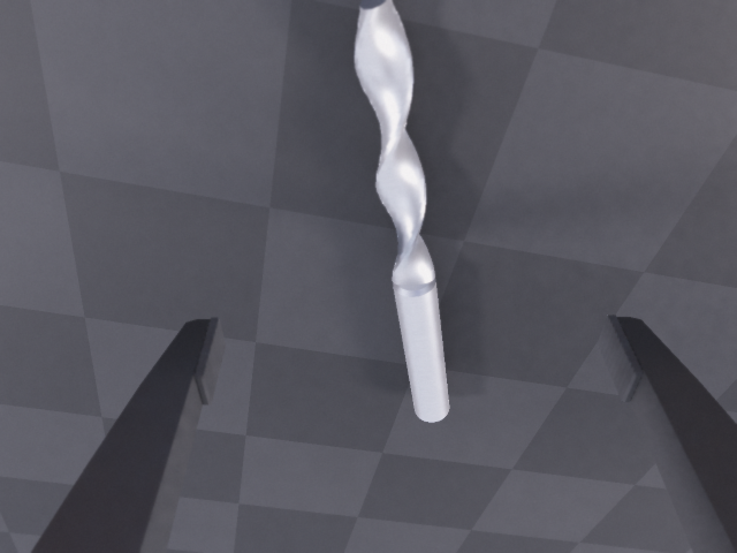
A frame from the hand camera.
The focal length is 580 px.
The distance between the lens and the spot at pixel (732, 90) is 12 centimetres.
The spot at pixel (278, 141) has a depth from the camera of 13 centimetres.
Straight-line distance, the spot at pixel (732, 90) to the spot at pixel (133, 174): 13 centimetres.
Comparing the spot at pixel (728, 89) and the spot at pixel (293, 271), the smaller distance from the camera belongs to the spot at pixel (728, 89).
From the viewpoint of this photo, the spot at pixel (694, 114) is 12 centimetres away.
